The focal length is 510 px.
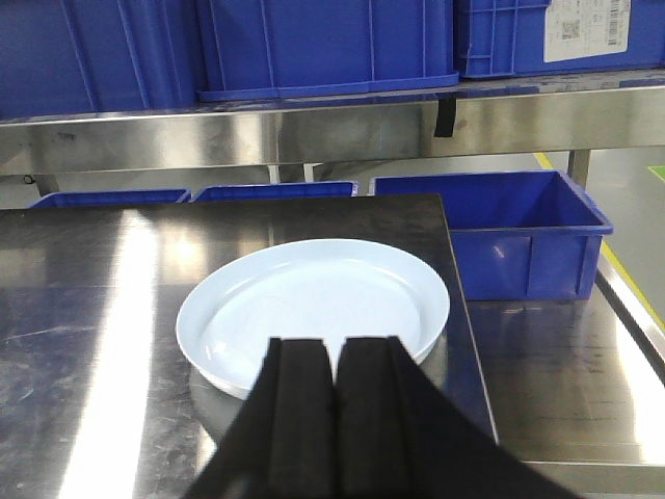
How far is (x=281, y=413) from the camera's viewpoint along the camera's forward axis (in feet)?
0.29

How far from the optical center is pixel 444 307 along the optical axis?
13.30 inches

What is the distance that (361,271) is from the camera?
16.43 inches

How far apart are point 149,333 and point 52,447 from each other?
103 mm

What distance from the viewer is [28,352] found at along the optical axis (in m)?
0.36

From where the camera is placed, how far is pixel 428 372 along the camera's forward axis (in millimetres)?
315

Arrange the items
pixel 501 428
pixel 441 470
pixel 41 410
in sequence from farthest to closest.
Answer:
pixel 501 428, pixel 41 410, pixel 441 470

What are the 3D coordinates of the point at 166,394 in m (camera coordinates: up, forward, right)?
(-0.098, 0.310, -0.098)

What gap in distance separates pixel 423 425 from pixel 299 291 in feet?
1.06

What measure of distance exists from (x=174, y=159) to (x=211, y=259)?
16.3 cm

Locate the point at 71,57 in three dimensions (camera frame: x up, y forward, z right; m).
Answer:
(0.202, 0.605, -0.302)

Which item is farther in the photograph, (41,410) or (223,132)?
(223,132)

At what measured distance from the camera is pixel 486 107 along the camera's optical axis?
51.6 centimetres

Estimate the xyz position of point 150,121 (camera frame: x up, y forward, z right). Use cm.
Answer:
(11.9, 56.1, -19.6)

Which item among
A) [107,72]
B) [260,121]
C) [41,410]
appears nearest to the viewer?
[41,410]

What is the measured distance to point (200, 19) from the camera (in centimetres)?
67.5

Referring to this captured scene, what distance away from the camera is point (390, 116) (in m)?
0.53

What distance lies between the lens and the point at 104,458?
0.889 ft

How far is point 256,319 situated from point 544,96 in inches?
13.96

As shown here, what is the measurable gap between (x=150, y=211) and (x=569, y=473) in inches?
26.02

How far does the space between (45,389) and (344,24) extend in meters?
0.55

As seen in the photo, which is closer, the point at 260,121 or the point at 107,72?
the point at 260,121

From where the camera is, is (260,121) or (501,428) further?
(501,428)
